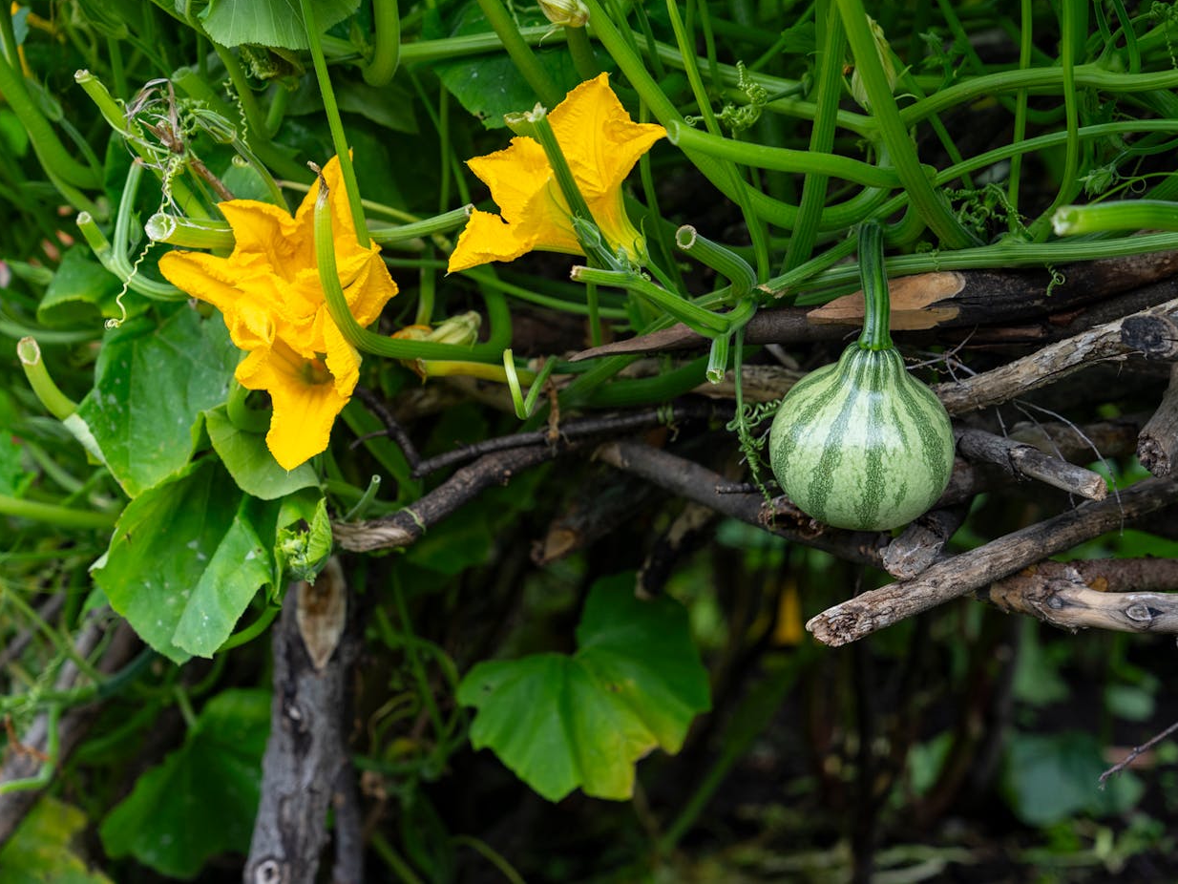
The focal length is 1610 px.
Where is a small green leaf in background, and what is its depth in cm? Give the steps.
Location: (593, 698)
Edges: (494, 752), (690, 641)
Apparent span = sqrt((690 - 494)^2 + (752 - 641)^2) = 225 px
Actual span ≈ 14.6 cm
Depth = focal length * actual span / apparent span = 1610 * 14.6 / 225 = 104.5 cm
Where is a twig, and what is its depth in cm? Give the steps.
Location: (580, 431)
Edges: (414, 467), (733, 410)
Apparent span = sqrt((733 - 414)^2 + (467 - 410)^2) = 324 px
Actual span ≈ 17.7 cm
Depth = focal length * actual span / apparent span = 1610 * 17.7 / 324 = 88.0 cm
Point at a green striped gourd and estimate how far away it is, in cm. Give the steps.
Location: (862, 425)
Edges: (856, 528), (875, 223)
Apparent span = sqrt((875 - 856)^2 + (528 - 223)^2) = 306 px
Actual span ≈ 13.4 cm
Depth = focal length * actual span / apparent span = 1610 * 13.4 / 306 = 70.5 cm
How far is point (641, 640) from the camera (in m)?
1.079
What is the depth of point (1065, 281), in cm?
74.8
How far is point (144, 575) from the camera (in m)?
0.861
